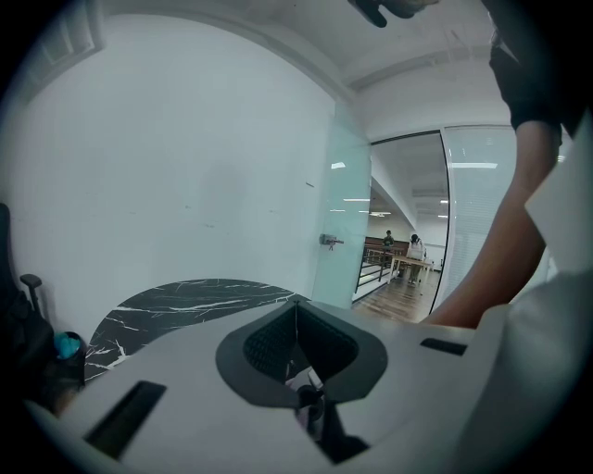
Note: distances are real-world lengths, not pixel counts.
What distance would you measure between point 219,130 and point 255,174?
0.334 metres

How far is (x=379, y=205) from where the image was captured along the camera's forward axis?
411.3 centimetres

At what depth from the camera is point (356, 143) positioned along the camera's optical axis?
133.2cm

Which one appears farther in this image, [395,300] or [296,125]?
[395,300]

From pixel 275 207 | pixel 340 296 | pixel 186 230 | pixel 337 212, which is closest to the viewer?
pixel 186 230

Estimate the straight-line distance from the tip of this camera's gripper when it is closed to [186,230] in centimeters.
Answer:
73.7

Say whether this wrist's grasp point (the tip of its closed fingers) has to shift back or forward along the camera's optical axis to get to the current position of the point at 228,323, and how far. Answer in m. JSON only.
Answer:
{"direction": "back", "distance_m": 0.039}

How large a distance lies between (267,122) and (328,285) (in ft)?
4.626

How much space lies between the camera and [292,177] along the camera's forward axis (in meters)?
0.933

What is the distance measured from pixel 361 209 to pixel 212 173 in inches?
57.69

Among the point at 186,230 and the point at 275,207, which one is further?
the point at 275,207

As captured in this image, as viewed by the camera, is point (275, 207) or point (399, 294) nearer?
point (275, 207)

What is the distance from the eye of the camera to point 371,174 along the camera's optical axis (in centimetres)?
156.7

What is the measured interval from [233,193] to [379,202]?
457.4cm

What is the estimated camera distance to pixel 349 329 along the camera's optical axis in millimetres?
66

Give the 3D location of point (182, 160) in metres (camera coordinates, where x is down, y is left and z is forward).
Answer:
(-0.371, 0.562, 0.537)

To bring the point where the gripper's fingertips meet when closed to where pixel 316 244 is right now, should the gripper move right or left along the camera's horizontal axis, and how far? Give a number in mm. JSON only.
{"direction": "right", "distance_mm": 161}

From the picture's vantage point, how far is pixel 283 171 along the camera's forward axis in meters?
0.888

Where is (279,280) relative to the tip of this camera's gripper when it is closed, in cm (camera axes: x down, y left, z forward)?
(26.5, 12.3, 84.2)

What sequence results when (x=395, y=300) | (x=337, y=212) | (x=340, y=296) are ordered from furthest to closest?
1. (x=395, y=300)
2. (x=340, y=296)
3. (x=337, y=212)

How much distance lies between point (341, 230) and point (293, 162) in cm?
75.0

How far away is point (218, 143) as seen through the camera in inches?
24.66

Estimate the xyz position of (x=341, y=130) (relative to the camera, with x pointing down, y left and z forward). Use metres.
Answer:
(-1.052, -0.457, 1.172)

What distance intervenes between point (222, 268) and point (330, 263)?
894 millimetres

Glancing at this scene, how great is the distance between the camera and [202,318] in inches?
14.32

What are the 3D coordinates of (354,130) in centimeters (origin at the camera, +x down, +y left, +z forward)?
(-118.1, -66.4, 130.3)

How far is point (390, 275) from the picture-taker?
3.759 m
